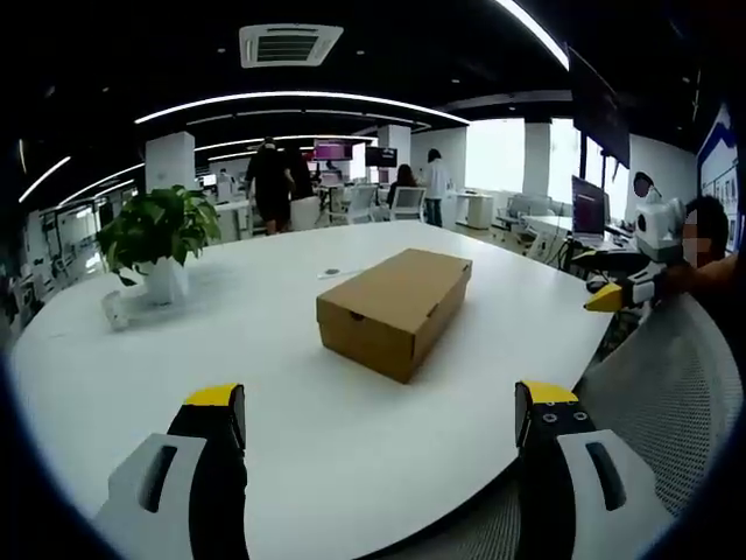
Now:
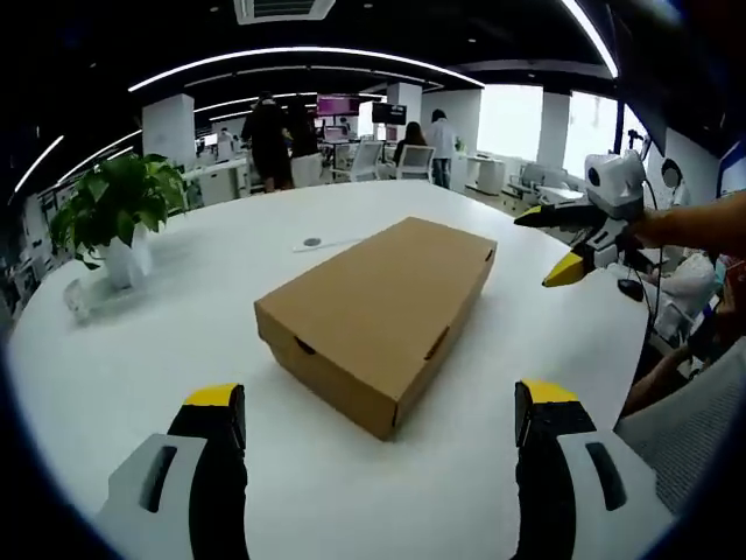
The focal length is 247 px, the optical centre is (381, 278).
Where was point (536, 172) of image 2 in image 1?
[522, 202]
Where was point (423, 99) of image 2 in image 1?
[412, 140]
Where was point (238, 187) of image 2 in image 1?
[239, 229]
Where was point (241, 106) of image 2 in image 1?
[239, 148]
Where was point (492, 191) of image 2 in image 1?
[482, 226]
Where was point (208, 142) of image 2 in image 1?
[206, 183]
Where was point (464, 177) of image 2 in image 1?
[454, 215]
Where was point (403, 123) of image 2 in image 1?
[395, 165]
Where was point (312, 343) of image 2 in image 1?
[361, 312]
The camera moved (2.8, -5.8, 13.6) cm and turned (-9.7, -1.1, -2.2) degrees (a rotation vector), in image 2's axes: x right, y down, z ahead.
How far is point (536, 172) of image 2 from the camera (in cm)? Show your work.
Same point in image 1: (522, 202)
Lens distortion: too large to triangulate
Depth ≈ 342.8 cm
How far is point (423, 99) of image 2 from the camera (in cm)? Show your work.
Same point in image 1: (412, 140)
Lens distortion: too large to triangulate
Depth ≈ 574.5 cm
